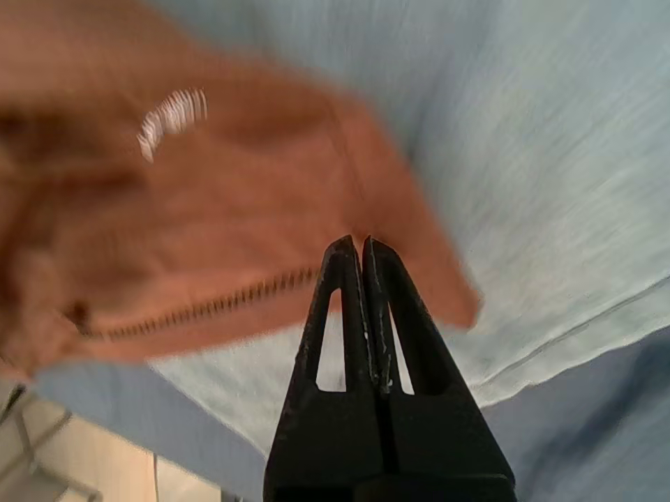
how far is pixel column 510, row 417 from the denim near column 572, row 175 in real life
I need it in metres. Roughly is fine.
0.12
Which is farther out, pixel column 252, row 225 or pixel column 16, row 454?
pixel column 16, row 454
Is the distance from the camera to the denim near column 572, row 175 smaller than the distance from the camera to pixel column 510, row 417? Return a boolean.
True
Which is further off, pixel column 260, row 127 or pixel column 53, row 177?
pixel column 53, row 177
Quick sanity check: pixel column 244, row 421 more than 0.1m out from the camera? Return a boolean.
True
